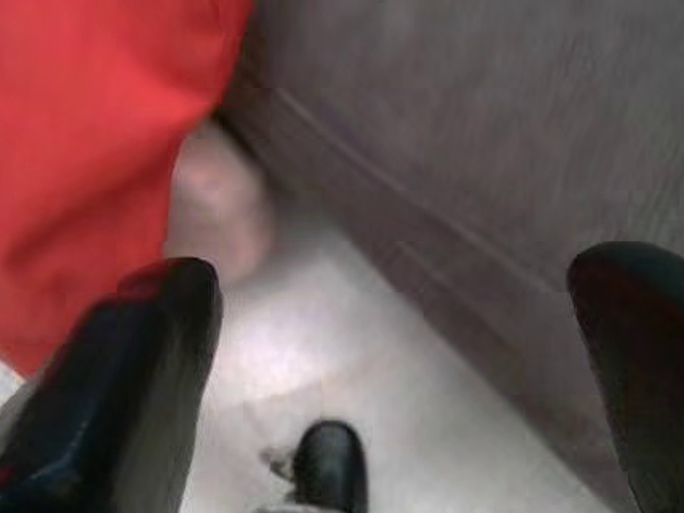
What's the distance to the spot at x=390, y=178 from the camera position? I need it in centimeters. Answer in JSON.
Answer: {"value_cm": 27.7}
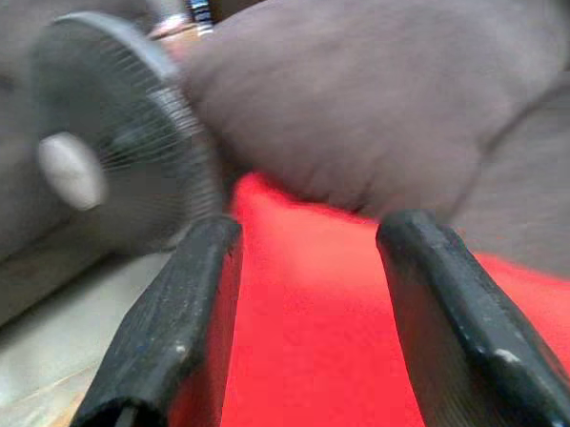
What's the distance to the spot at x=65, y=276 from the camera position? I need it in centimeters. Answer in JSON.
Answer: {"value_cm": 80.0}
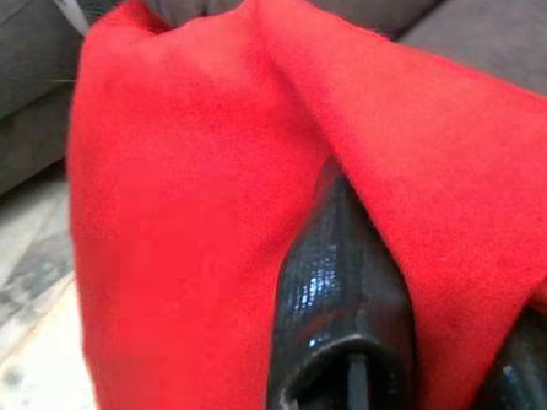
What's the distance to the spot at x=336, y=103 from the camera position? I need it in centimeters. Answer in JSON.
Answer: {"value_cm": 7.4}
